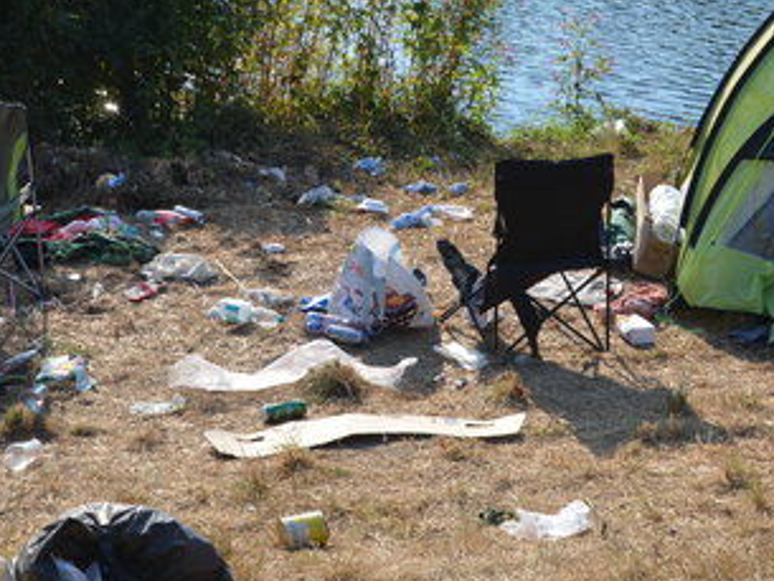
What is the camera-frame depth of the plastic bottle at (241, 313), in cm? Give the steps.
Edge pixels: (208, 311), (282, 316)
Actual span parallel to the image plane ≈ 36.7 cm
Apparent span = √((282 - 208)² + (316 - 311)²) = 74 px
Focal length ≈ 1580 px
Distance = focal length × actual span / apparent span = 1580 × 36.7 / 74 = 783.6 cm
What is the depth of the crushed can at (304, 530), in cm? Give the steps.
Edge pixels: (279, 530), (329, 530)
Actual span parallel to the image plane ≈ 17.0 cm
Apparent span = 329 - 279 = 50 px
Distance = focal length × actual span / apparent span = 1580 × 17.0 / 50 = 537.2 cm
